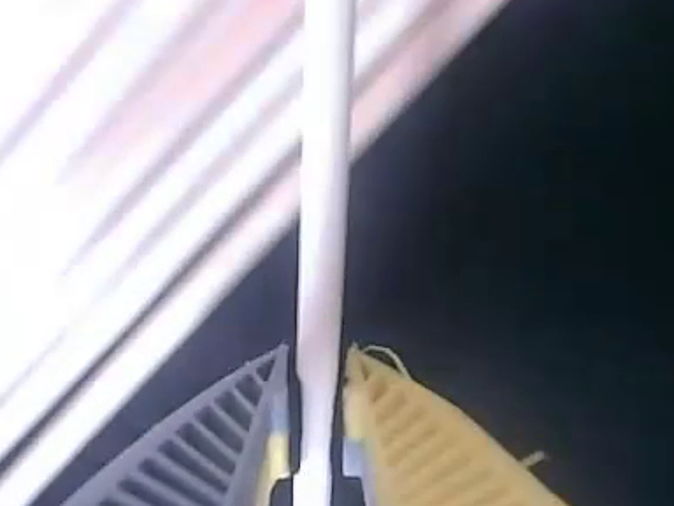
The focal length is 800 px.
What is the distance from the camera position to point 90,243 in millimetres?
141

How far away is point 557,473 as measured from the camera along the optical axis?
149mm

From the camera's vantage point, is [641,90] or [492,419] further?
[492,419]

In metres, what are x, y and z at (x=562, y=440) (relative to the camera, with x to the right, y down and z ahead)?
(0.042, 0.035, 0.146)

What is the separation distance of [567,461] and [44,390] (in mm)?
99

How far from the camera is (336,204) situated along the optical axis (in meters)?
0.115

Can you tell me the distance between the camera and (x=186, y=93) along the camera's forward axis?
132 mm

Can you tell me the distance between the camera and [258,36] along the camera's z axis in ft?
0.418

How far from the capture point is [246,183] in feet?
0.442

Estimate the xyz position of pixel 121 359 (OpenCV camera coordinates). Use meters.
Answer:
(-0.039, 0.019, 0.149)

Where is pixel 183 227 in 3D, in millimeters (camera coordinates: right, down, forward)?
(-26, -4, 138)

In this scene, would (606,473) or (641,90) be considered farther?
(606,473)

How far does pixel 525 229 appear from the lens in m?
0.134

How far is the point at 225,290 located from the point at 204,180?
2.1 centimetres

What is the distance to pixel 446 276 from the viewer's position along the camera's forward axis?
0.455 feet

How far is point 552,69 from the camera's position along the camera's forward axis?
0.125 meters

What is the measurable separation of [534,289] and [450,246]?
1.7 centimetres

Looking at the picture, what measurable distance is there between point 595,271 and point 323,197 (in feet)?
0.170

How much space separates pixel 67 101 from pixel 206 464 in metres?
0.067

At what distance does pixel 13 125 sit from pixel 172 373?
0.167 ft

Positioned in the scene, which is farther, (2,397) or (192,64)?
(2,397)
